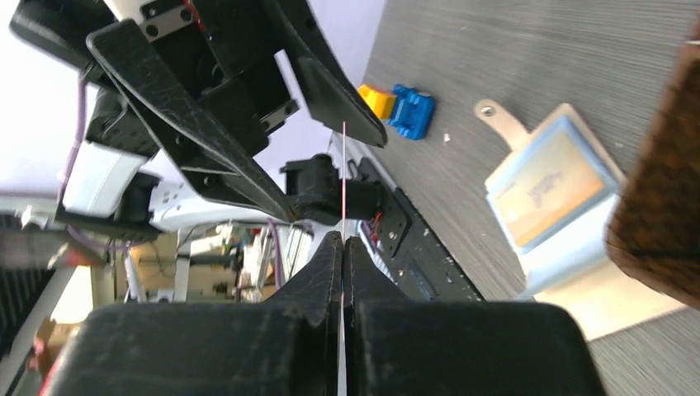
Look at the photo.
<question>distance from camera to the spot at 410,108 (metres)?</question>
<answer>0.463 m</answer>
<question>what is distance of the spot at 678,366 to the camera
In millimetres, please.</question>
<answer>200 mm</answer>
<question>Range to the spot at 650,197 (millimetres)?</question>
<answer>165 mm</answer>
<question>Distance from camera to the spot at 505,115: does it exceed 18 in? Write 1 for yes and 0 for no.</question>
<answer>0</answer>
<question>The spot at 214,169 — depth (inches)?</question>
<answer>7.7 in</answer>
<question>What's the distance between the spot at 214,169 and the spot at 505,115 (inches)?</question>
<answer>10.2 in</answer>
